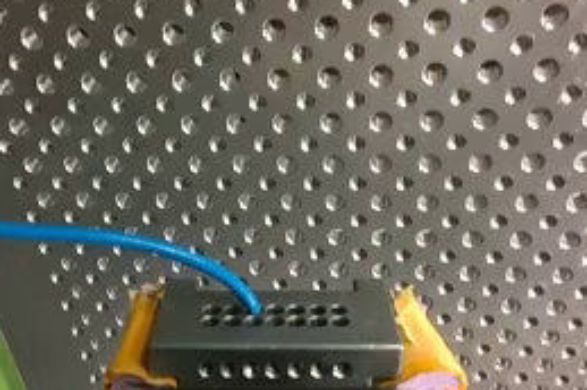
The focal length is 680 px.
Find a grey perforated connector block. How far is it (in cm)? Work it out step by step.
Location: (322, 341)
Edge pixels: (155, 334), (397, 334)
Apparent span = 397 − 155 = 242 px
Actual span ≈ 4.0 cm
Distance from the camera = focal length × actual span ÷ apparent span = 680 × 4.0 ÷ 242 = 11.2 cm
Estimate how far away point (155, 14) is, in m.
0.264
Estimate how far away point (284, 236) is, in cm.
32.3
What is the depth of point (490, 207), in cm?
29.5
